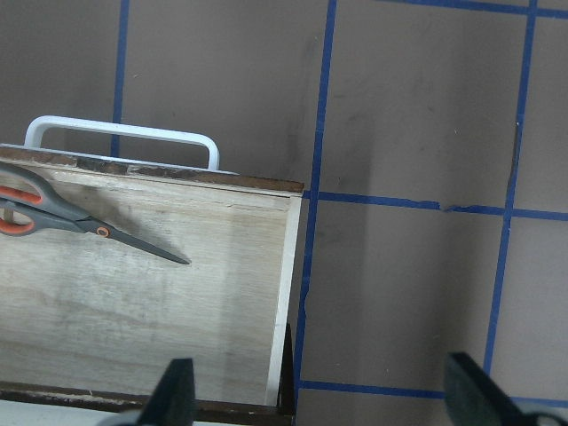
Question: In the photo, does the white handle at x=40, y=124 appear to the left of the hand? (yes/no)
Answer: Yes.

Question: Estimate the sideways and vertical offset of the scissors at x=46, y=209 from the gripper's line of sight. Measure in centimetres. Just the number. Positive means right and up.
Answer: (-21.7, 4.4)

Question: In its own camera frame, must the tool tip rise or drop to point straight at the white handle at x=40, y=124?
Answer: up

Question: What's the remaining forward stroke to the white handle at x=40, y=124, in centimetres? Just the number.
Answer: 20.9

